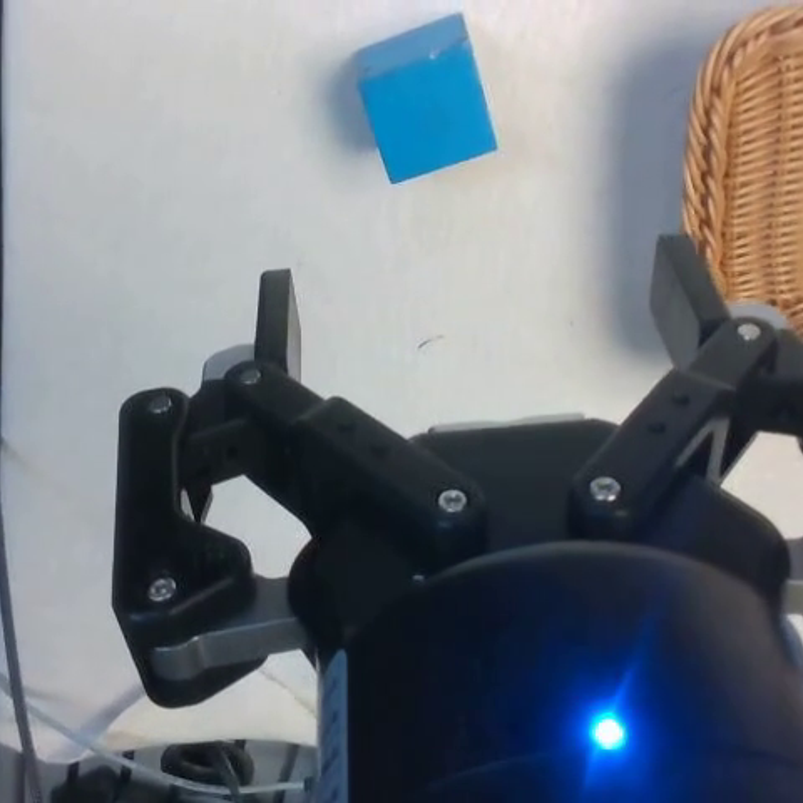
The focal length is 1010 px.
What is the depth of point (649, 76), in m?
0.475
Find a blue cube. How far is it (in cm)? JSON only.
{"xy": [427, 99], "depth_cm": 43.4}
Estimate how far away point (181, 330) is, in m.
0.561
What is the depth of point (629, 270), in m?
0.532
